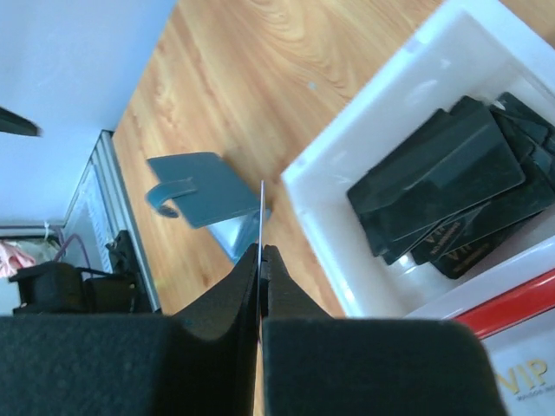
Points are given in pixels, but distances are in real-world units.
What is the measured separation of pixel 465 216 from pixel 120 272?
1.641ft

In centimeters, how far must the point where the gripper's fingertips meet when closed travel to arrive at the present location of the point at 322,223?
12.3

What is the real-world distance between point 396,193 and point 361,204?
0.029m

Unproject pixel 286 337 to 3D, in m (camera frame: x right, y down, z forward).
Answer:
(0.001, 0.011, 0.033)

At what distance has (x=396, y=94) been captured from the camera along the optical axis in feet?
0.652

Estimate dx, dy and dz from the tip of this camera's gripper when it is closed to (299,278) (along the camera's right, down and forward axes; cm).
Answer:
(2.5, 4.4, 18.3)

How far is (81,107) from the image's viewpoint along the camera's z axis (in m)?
0.624

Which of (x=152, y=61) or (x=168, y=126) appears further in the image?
(x=152, y=61)

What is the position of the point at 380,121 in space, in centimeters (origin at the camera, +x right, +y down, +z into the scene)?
(5.9, -5.0, 21.4)

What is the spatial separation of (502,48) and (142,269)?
20.22 inches

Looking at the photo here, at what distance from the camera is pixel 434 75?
0.646 ft

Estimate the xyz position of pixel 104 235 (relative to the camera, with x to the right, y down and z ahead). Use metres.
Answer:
(-0.305, 0.048, 0.657)

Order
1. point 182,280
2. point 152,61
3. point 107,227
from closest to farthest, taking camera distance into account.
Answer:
point 182,280 → point 152,61 → point 107,227

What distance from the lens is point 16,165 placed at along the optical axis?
667mm

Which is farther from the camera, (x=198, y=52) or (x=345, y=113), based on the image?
(x=198, y=52)

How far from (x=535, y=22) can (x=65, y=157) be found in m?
0.733

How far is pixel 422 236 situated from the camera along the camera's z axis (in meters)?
0.230

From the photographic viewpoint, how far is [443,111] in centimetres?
22.7

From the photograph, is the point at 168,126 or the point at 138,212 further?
the point at 138,212

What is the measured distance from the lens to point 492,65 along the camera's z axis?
207 millimetres

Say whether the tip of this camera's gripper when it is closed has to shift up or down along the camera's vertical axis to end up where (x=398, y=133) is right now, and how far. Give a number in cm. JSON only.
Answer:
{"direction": "up", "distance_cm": 6.6}

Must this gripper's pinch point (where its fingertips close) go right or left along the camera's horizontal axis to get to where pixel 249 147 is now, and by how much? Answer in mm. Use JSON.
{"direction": "left", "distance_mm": 24}

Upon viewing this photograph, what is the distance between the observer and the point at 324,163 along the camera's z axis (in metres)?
0.231

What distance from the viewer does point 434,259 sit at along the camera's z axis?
0.229 m

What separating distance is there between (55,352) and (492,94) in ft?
0.834

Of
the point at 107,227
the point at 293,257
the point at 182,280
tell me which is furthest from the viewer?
the point at 107,227

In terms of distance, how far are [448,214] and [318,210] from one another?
87 mm
